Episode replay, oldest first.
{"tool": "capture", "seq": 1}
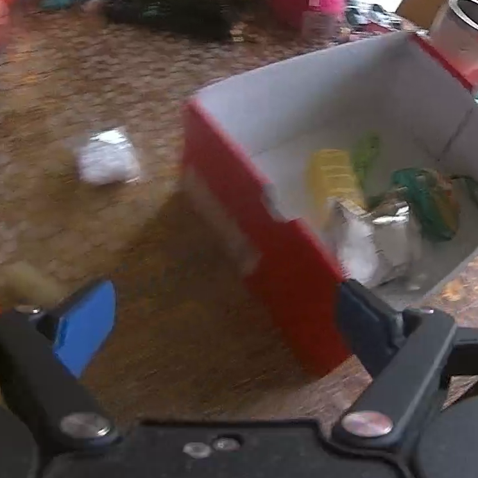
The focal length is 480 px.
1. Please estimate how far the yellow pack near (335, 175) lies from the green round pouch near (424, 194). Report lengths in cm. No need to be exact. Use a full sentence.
In the real scene, the yellow pack near (335, 175) and the green round pouch near (424, 194) are separated by 9 centimetres, point to point.
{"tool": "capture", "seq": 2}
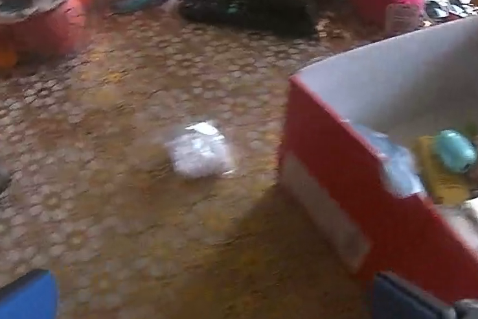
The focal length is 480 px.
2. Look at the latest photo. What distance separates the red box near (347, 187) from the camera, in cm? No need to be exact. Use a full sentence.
From the lens, the red box near (347, 187) is about 31 centimetres away.
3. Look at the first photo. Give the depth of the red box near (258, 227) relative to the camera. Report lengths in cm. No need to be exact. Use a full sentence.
The red box near (258, 227) appears at a camera distance of 32 centimetres.
